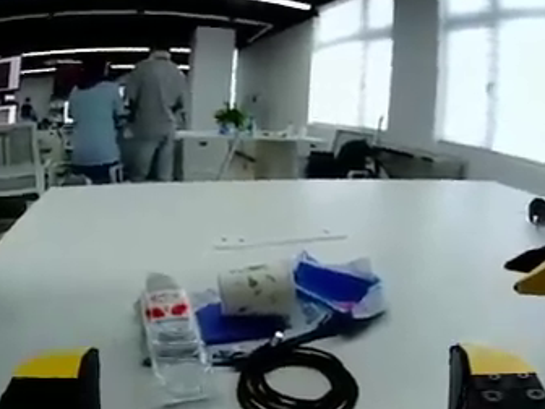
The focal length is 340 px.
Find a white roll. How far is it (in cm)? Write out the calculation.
Location: (258, 289)
Edges: (221, 297), (293, 287)
Span in pixels = √((293 - 221)² + (297 - 287)²) = 73 px
True span ≈ 8.2 cm
Depth = focal length × true span / span in pixels = 340 × 8.2 / 73 = 38.2 cm
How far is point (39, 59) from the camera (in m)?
4.70
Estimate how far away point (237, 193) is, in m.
1.05
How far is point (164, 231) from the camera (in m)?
0.70
